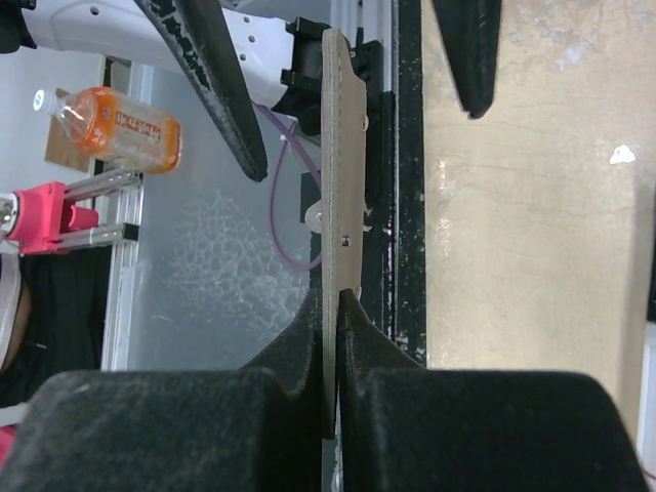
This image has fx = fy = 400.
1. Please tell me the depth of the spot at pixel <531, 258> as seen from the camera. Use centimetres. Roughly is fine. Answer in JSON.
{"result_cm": 37}
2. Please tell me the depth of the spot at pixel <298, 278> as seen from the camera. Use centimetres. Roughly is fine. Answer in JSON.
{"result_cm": 52}
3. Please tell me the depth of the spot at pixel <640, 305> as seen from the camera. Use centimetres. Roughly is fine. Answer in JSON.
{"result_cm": 32}
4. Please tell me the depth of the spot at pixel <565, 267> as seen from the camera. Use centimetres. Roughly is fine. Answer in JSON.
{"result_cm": 36}
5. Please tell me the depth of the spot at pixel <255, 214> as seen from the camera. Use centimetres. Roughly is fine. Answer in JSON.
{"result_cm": 57}
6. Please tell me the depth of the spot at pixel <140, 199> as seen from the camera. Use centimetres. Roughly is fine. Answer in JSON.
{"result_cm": 75}
